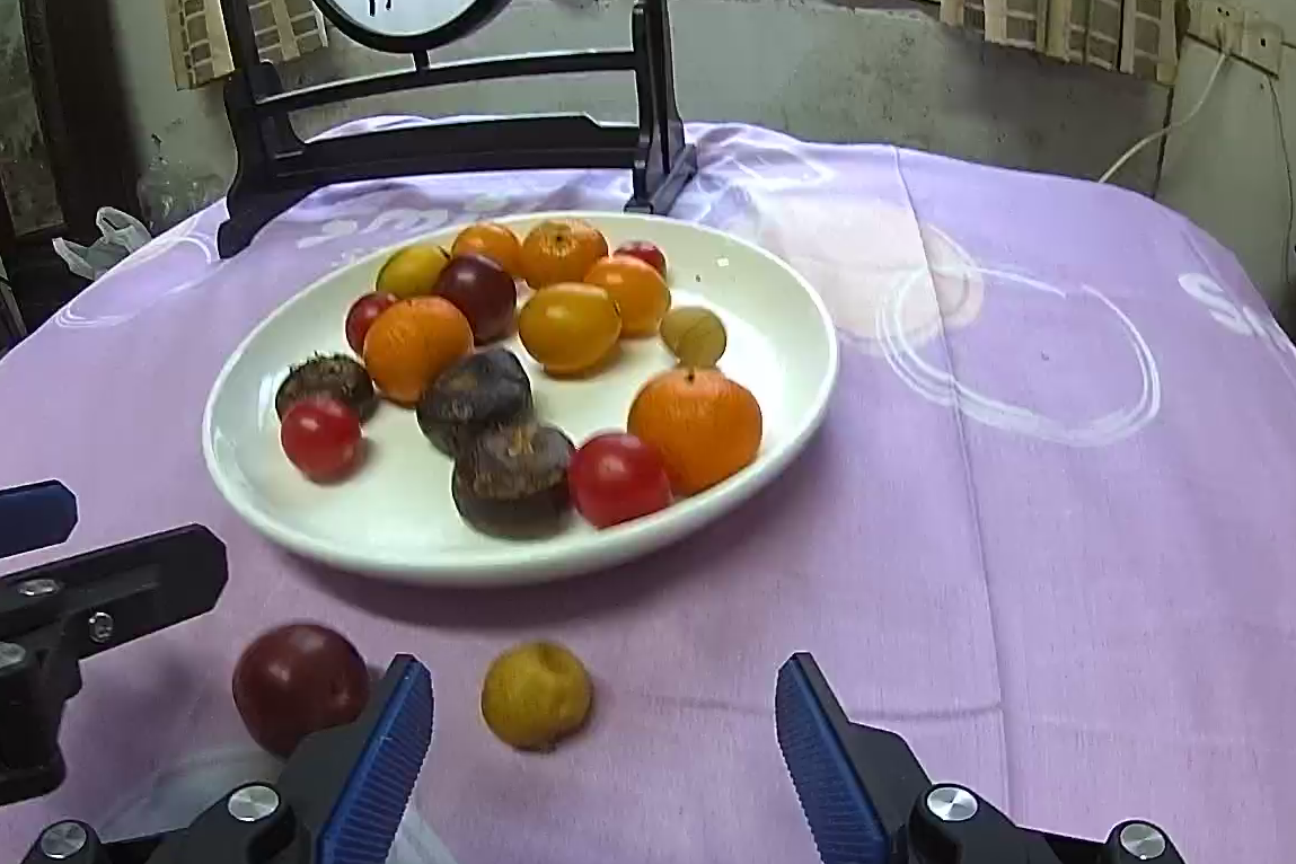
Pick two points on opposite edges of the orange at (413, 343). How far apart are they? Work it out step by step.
True size: about 4.5 cm
Endpoints: (373, 381), (454, 306)
Size in the image = sqrt((454 - 373)^2 + (381 - 306)^2) = 110 px
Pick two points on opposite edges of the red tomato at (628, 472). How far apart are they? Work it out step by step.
True size: about 2.8 cm
Endpoints: (569, 491), (661, 463)
Size in the image = sqrt((661 - 569)^2 + (491 - 463)^2) = 96 px
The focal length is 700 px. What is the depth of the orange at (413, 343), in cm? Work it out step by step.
Distance = focal length * true size / size in the image = 700 * 4.5 / 110 = 28.6 cm
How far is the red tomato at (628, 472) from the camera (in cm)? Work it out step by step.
Distance = focal length * true size / size in the image = 700 * 2.8 / 96 = 20.4 cm
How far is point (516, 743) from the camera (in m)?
0.170
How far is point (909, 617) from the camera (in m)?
0.192
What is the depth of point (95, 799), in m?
0.161
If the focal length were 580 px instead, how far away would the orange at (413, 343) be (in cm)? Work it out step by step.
Distance = focal length * true size / size in the image = 580 * 4.5 / 110 = 23.7 cm
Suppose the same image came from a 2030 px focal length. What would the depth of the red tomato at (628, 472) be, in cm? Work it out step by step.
Distance = focal length * true size / size in the image = 2030 * 2.8 / 96 = 59.2 cm
